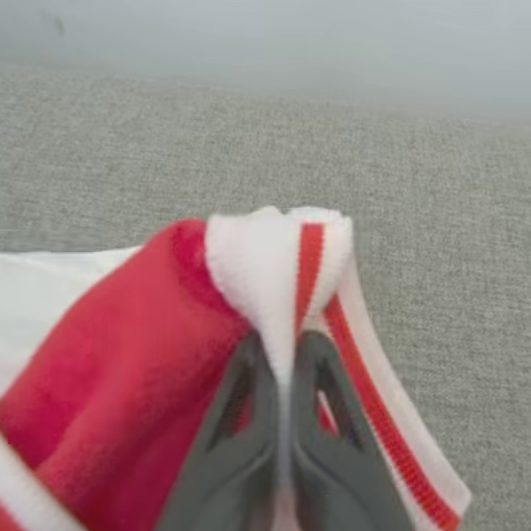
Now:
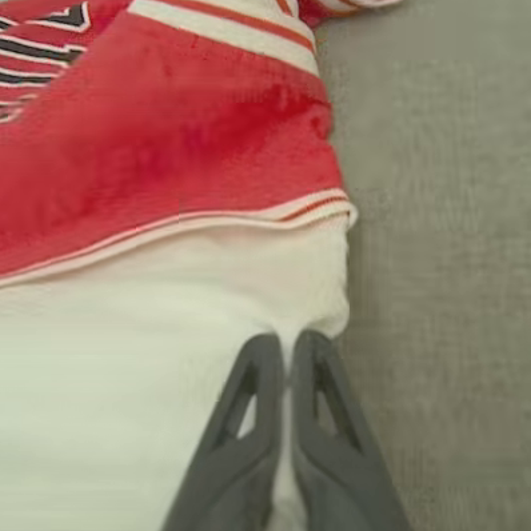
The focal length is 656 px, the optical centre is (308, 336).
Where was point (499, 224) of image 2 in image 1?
out of view
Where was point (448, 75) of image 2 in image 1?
out of view
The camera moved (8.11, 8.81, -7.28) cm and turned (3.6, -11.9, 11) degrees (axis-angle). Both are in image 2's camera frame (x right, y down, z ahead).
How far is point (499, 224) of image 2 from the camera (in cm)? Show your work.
Match in image 1: out of view, so can't triangulate
Depth ≈ 18.1 cm
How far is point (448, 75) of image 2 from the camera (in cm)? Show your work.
Match in image 1: out of view, so can't triangulate
Depth ≈ 22.6 cm
